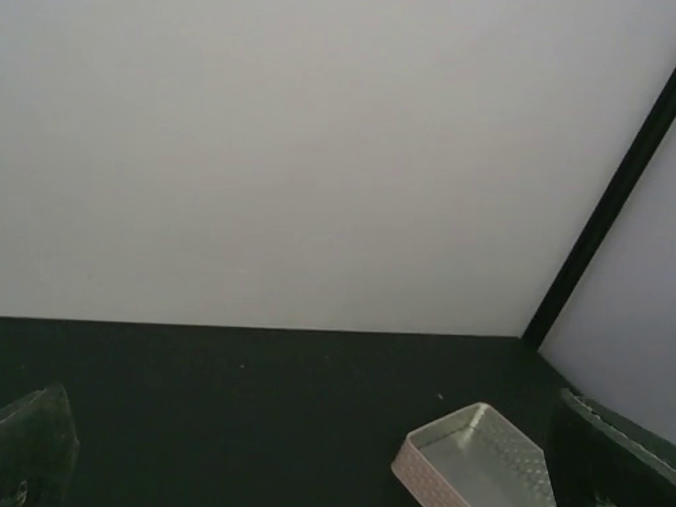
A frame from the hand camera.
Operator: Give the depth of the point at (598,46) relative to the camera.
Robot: That's 79.2 cm.
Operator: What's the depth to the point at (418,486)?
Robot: The point at (418,486) sits about 59.3 cm away.
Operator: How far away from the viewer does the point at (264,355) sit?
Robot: That's 73.4 cm.
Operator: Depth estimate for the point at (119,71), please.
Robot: Close to 56.5 cm.
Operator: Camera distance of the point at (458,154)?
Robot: I'd say 79.9 cm.
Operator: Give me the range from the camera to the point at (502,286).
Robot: The depth is 99.7 cm.
